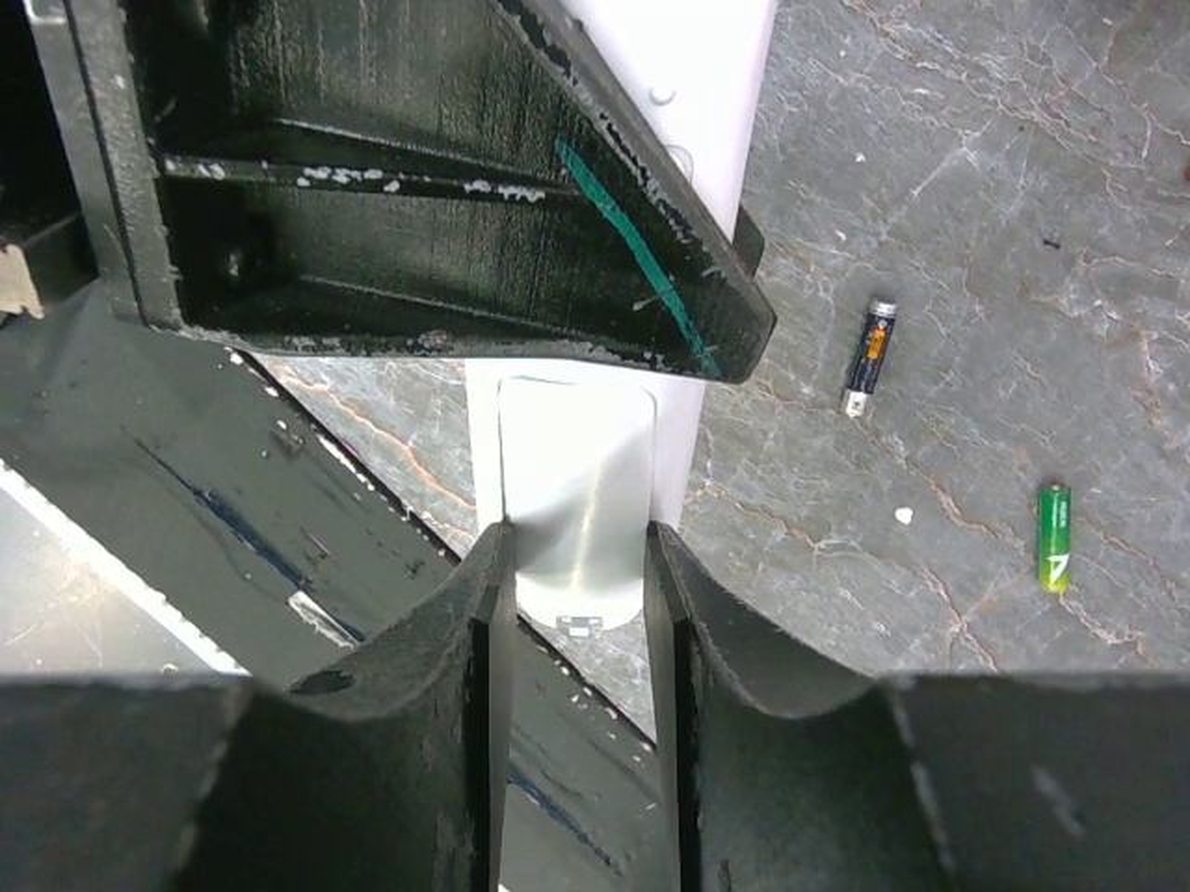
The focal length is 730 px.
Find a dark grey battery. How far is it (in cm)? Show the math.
Pixel: (882, 314)
Endpoints: (851, 417), (886, 301)
Apparent size = sqrt((886 - 851)^2 + (417 - 301)^2) = 121 px
Actual size: about 4.3 cm
Depth = focal length * actual size / apparent size = 730 * 4.3 / 121 = 25.9 cm
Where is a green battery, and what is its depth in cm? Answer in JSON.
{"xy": [1051, 497], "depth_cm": 27.3}
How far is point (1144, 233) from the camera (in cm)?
24.8
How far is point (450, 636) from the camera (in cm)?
8.9
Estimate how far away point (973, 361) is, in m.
0.27
